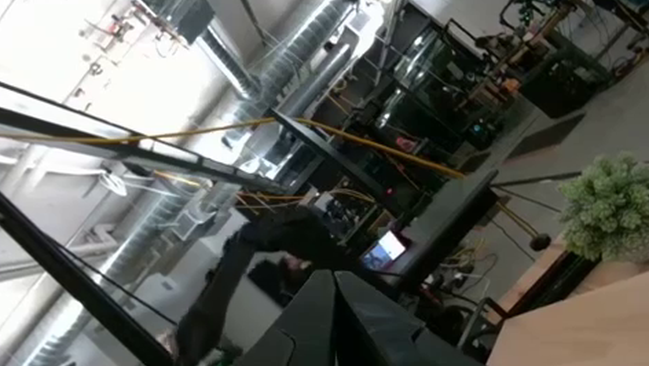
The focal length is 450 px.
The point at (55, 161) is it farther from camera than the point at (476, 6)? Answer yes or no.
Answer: No.
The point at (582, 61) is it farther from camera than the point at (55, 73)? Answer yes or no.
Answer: Yes.
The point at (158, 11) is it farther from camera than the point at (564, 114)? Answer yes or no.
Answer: No.
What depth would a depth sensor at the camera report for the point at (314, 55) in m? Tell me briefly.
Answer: Looks like 4.81 m.
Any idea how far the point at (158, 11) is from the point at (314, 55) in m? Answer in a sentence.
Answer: I'd say 2.33 m.
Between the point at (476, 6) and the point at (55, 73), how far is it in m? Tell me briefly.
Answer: Somewhere around 3.84 m.
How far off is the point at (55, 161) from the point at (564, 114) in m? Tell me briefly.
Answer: Looks like 4.32 m.
